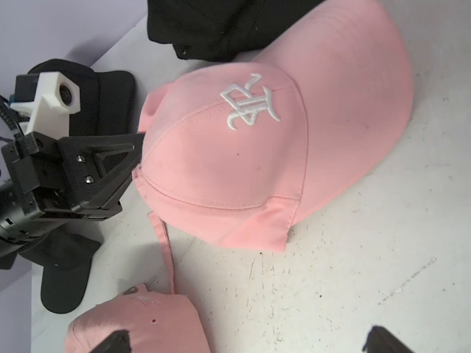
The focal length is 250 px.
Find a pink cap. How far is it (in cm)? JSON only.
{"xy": [266, 132], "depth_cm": 17.5}
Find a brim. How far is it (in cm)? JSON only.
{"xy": [340, 51], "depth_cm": 17.7}
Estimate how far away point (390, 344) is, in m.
0.082
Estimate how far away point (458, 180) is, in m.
0.187
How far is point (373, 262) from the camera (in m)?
0.214
